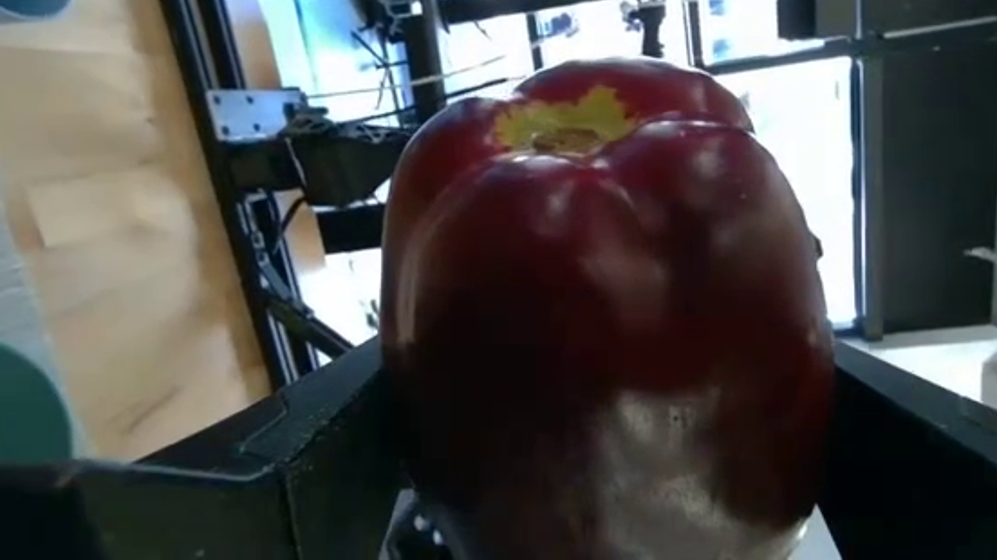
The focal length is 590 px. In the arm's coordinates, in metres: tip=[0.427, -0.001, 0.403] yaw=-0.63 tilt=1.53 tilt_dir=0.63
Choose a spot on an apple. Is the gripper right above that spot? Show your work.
Apple: pixel (611, 308)
Where the gripper would land: left of the picture
Offset right in the picture ≈ -0.034 m (as if seen from straight overhead; perspective puts the point's pixel right of the landing spot)
Offset up in the picture ≈ -0.026 m
Picture right, in the arm's axes = (cos(yaw), sin(yaw)) = (cos(-0.63), sin(-0.63)) = (0.808, -0.589)
Picture up, in the arm's axes = (-sin(yaw), cos(yaw)) = (0.589, 0.808)
Move = offset right × picture right + offset up × picture up = -0.034 × (0.808, -0.589) + (-0.026) × (0.589, 0.808) = (-0.043, -0.001) m
New position = tip + move = (0.427, -0.001) + (-0.043, -0.001) = (0.384, -0.002) m
Length of the move = √((-0.043)² + (-0.001)²) = 0.043 m
Lined up (within 0.02 m)? 0.043 ≥ 0.02, so no
